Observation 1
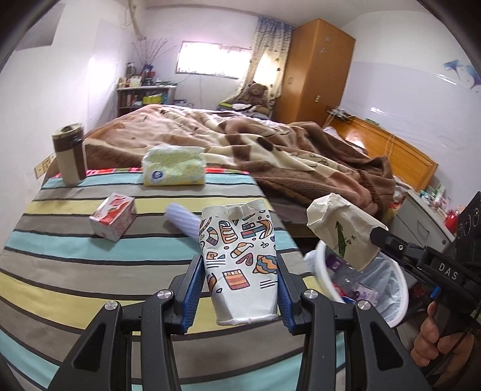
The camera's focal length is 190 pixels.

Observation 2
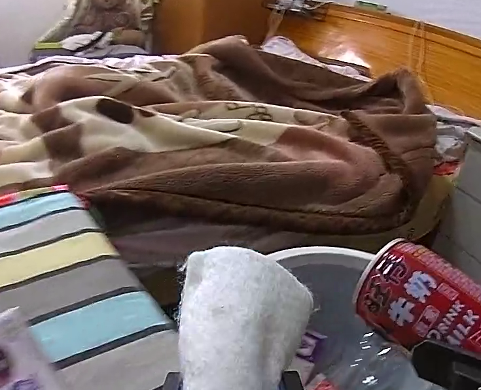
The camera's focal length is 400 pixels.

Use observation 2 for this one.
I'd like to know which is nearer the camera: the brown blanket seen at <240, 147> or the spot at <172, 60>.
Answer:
The brown blanket seen at <240, 147>.
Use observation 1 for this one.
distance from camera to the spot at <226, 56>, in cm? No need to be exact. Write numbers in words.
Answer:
One hundred eighty-eight centimetres.
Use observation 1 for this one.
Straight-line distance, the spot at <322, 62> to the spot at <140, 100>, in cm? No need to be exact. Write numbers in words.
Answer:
Two hundred twenty centimetres.
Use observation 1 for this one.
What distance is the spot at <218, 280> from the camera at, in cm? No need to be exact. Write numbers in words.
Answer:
Ten centimetres.
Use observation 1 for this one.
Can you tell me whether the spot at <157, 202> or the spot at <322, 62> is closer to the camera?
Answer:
The spot at <157, 202>.
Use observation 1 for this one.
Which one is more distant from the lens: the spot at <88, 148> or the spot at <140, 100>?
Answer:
The spot at <140, 100>.
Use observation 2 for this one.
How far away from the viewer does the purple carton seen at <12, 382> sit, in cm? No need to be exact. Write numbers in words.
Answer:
Seventeen centimetres.
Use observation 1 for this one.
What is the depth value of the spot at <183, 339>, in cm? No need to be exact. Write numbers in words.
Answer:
Fifteen centimetres.
